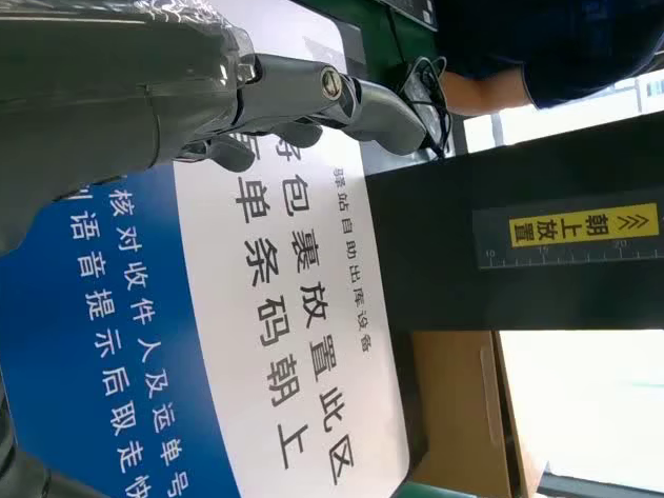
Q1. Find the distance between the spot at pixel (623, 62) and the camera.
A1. 0.834 m.

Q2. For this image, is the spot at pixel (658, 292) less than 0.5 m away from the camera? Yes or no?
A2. Yes.

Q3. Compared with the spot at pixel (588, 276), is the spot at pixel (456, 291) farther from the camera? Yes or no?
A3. Yes.

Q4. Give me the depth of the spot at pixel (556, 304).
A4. 0.348 m.

